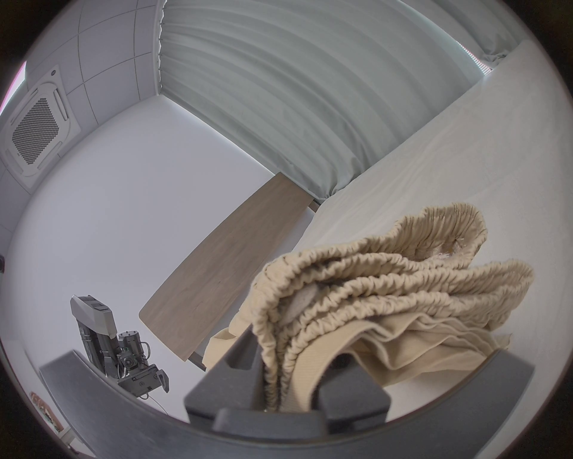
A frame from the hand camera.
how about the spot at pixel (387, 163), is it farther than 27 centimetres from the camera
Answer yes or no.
Yes
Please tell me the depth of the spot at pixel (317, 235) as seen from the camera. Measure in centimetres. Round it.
Close to 79 centimetres.
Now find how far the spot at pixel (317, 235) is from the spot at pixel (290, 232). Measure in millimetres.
396 millimetres or so.
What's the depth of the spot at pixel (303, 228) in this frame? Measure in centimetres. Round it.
It's roughly 123 centimetres from the lens.
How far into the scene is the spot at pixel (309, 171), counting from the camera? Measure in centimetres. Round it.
117 centimetres from the camera.
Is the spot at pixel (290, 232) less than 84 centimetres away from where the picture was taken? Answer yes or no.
No
